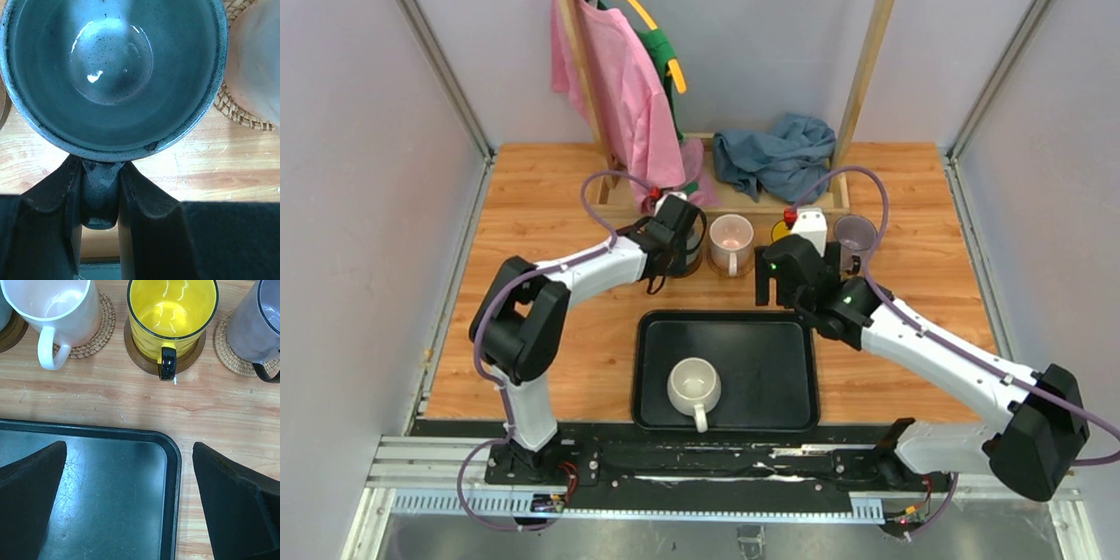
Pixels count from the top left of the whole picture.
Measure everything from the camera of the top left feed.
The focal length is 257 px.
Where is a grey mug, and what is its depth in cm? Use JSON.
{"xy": [111, 57], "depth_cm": 11.9}
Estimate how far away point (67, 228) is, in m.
0.079
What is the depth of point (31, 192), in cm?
8.5
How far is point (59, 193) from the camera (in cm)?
8.3
